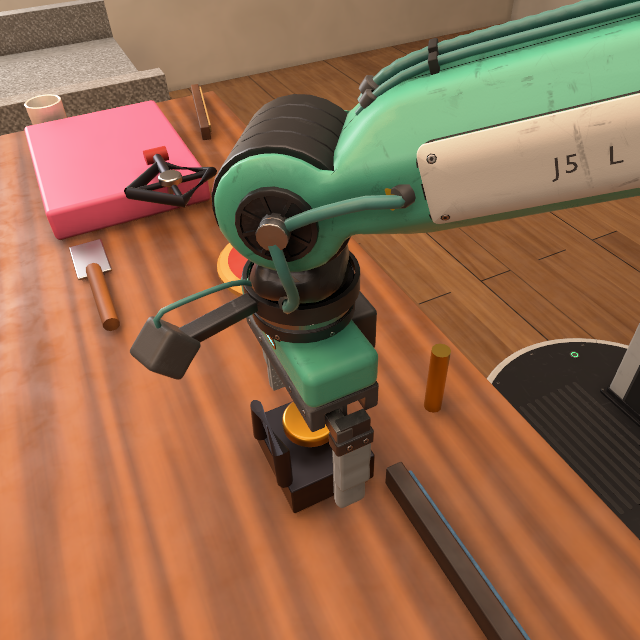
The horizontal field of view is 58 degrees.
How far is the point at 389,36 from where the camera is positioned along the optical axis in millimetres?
3845

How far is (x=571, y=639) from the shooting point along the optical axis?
0.47 metres

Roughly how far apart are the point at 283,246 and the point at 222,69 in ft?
11.79

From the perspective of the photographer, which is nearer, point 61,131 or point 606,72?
point 606,72

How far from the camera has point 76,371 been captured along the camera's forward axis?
712mm

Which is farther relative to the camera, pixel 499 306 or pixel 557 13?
pixel 499 306

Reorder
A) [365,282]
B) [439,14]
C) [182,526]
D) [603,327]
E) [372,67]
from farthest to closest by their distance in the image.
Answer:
[439,14] → [372,67] → [603,327] → [365,282] → [182,526]

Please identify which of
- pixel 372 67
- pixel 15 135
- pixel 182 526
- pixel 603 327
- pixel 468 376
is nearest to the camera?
pixel 182 526

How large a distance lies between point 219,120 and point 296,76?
2.54 m

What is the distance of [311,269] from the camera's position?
298mm

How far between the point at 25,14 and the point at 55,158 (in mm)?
1888

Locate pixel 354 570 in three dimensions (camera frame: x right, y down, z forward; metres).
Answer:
(0.031, 0.226, 0.520)

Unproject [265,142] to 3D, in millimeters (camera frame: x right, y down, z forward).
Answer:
(-24, -79, 258)

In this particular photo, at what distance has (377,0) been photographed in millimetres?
3658

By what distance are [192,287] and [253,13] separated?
3096 mm

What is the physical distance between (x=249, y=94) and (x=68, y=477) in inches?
123.42

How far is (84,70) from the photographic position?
90.84 inches

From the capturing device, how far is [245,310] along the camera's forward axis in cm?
32.0

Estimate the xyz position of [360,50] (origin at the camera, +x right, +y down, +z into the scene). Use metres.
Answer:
(0.268, -1.783, 3.813)

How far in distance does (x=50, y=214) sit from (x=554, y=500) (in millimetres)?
797

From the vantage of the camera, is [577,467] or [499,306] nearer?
[577,467]

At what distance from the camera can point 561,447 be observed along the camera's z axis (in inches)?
47.35

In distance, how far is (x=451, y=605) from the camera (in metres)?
0.49
